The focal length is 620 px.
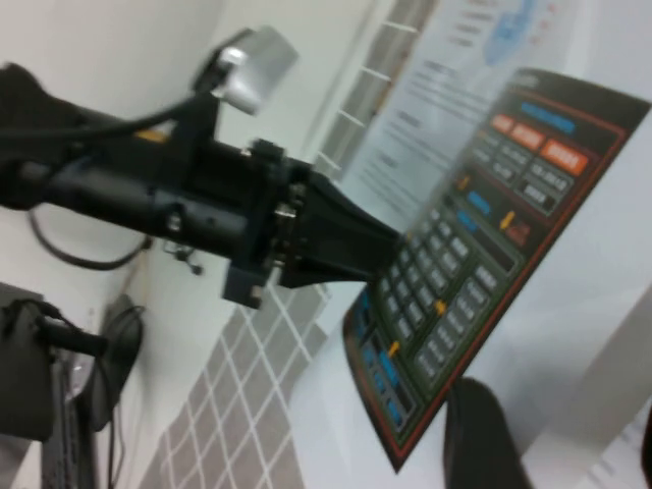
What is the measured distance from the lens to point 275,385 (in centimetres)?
43.4

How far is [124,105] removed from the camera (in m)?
0.904

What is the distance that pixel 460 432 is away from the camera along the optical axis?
93mm

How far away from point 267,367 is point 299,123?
21.5cm

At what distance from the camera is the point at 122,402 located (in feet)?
2.369

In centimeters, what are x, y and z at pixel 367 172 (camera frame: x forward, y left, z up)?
(37.0, -2.6, 5.1)

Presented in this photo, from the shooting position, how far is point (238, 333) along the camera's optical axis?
0.512m

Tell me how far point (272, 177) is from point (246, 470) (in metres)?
0.251

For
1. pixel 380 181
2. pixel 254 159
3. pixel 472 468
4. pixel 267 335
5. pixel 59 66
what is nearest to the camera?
pixel 472 468

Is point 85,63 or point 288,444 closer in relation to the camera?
point 288,444

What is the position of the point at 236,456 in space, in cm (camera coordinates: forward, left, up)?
(45.2, 6.3, -14.5)

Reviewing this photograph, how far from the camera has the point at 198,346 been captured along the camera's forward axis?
22.82 inches

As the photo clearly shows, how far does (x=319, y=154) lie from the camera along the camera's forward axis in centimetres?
48.4

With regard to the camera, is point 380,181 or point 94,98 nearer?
point 380,181

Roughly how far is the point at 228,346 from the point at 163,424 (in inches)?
5.15

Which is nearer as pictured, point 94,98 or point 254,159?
point 254,159

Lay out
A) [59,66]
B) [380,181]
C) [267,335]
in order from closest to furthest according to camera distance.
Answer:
1. [380,181]
2. [267,335]
3. [59,66]

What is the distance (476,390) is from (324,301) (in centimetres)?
30.6

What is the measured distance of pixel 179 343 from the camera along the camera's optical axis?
0.623 m

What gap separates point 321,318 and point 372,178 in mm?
103

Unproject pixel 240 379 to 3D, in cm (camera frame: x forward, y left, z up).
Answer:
(48.3, 6.5, -9.5)

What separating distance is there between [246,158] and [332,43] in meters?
0.295

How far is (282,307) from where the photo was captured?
1.511 feet
